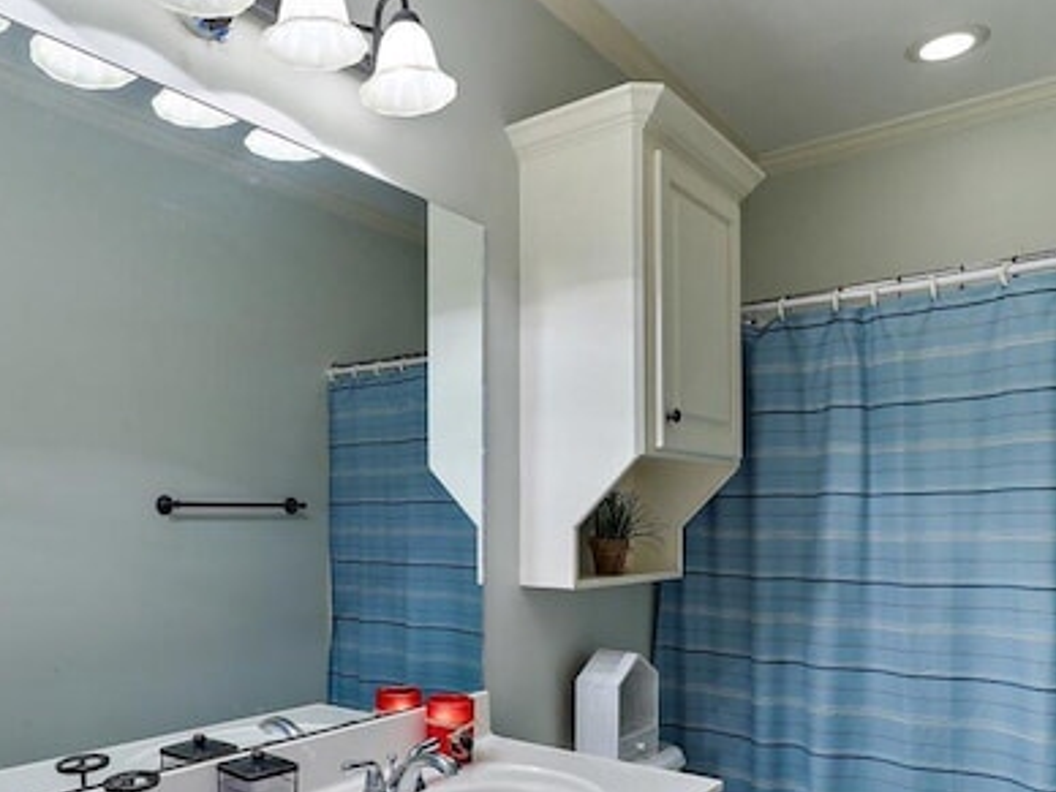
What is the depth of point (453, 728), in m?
1.64
